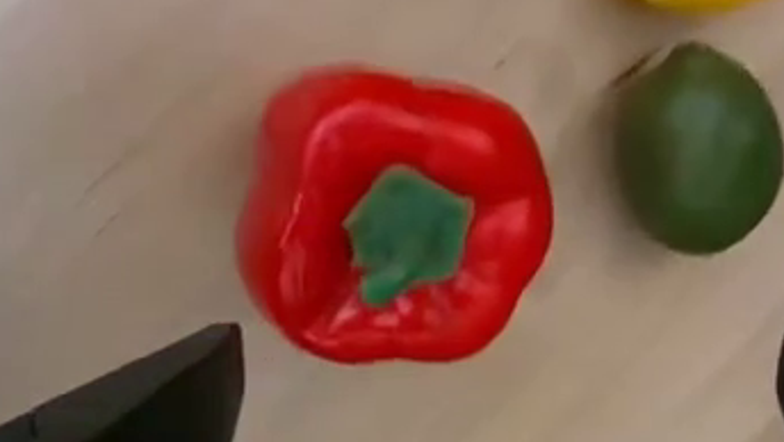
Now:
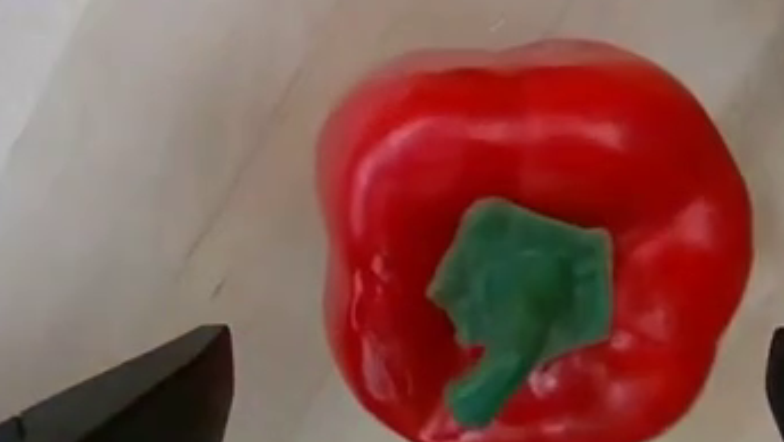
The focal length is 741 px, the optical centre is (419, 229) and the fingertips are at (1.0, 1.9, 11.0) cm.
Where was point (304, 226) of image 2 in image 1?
[198, 185]
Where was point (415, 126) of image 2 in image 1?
[359, 107]
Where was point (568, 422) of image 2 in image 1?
[416, 336]
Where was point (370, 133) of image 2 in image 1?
[325, 104]
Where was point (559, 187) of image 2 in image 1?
[449, 167]
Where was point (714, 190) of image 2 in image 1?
[535, 195]
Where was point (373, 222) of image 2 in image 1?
[316, 166]
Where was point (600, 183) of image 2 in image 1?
[474, 170]
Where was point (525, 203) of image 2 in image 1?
[425, 173]
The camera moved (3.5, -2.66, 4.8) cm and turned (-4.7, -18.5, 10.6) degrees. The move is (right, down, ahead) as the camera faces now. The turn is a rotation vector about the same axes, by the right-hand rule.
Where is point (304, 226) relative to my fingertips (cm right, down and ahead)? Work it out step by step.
Same point in image 1: (198, 185)
Lens distortion: small
Corrected for the turn = (198, 185) rotated by (4.7, 18.5, -10.6) degrees = (432, 145)
Disparity in x = 432 − 304 = 128 px
Pixels from centre = 432 − 419 = 13 px
Depth = (focal length × move right − pixels from centre × move ahead) / disparity = (741 × 3.5 − 13 × 4.8) / 128 = (2593.5 − 62.4) / 128 = 2531.1 / 128 = 19.8 cm
Right of the camera = (x − centre x) × depth / focal length = (304 − 419) × 19.8 / 741 = -3.1 cm
Down from the camera = (y − centre y) × depth / focal length = (226 − 229) × 19.8 / 741 = -0.1 cm
From the fingertips = (right, down, depth) − fingertips = (-3.1, -0.1, 19.8) − (1.0, 1.9, 11.0) = (-4.1, -2.0, 8.8) cm
If I closed now, would that point be between the fingertips? no
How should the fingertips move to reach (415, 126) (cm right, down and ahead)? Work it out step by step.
Same point in image 1: (359, 107)
Lens distortion: small
Corrected for the turn = (359, 107) rotated by (4.7, 18.5, -10.6) degrees = (573, 31)
Disparity in x = 573 − 415 = 158 px
Pixels from centre = 573 − 419 = 154 px
Depth = (focal length × move right − pixels from centre × move ahead) / disparity = (741 × 3.5 − 154 × 4.8) / 158 = (2593.5 − 739.2) / 158 = 1854.3 / 158 = 11.7 cm
Right of the camera = (x − centre x) × depth / focal length = (415 − 419) × 11.7 / 741 = -0.1 cm
Down from the camera = (y − centre y) × depth / focal length = (126 − 229) × 11.7 / 741 = -1.6 cm
From the fingertips = (right, down, depth) − fingertips = (-0.1, -1.6, 11.7) − (1.0, 1.9, 11.0) = (-1.1, -3.5, 0.7) cm
If I closed now, would that point be between the fingertips? no
